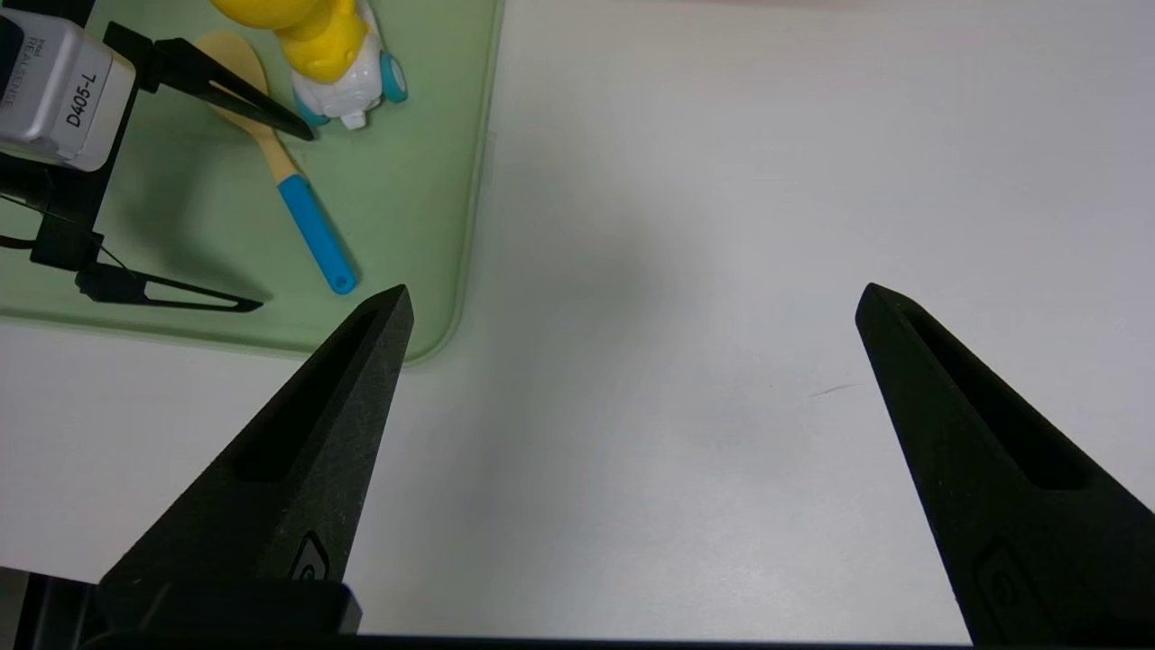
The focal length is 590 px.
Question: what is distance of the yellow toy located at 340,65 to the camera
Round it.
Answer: 0.29 meters

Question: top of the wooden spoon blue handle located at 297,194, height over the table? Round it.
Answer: 0.02 meters

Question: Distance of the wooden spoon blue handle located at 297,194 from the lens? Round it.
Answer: 0.32 meters

